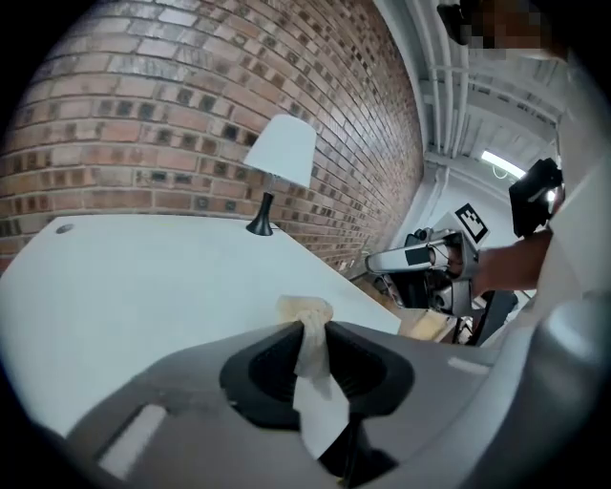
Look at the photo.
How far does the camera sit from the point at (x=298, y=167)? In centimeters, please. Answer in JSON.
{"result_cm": 36.3}
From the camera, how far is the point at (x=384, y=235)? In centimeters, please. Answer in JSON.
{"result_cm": 208.2}
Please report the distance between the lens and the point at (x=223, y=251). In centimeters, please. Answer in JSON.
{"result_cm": 30.3}
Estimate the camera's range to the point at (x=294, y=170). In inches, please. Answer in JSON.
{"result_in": 14.1}
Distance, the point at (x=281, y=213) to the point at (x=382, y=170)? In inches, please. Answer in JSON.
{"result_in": 40.0}
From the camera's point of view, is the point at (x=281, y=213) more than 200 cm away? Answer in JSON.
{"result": false}
